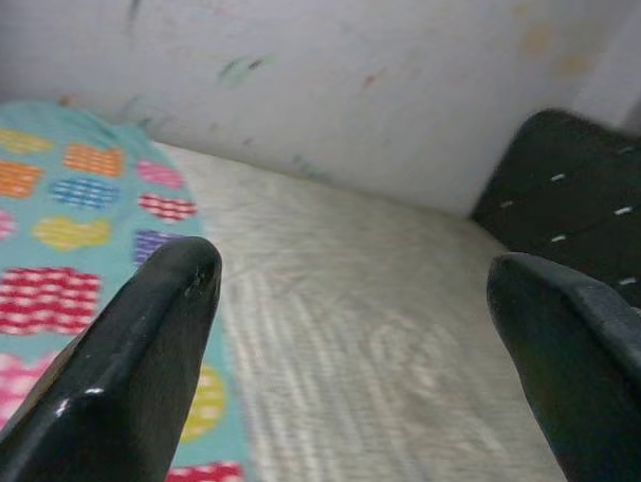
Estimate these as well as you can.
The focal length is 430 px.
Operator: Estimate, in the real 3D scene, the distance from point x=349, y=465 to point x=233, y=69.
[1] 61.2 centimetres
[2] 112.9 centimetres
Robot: 2
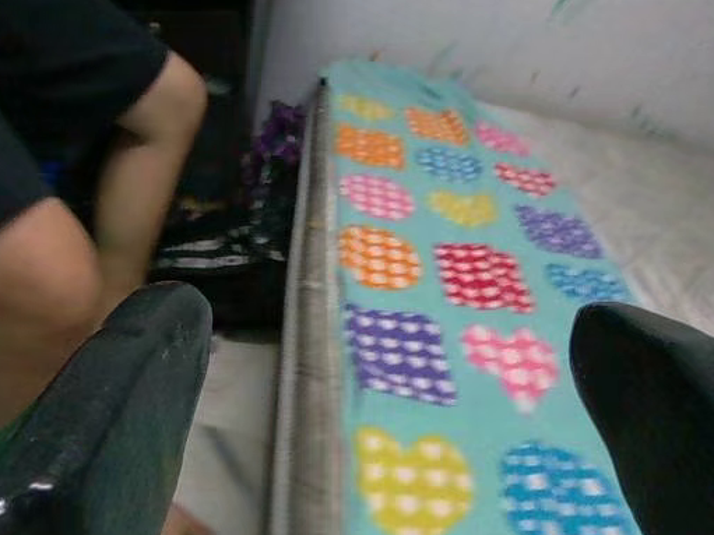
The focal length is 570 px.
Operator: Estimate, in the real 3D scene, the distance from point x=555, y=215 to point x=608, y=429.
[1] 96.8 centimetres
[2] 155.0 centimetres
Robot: 1
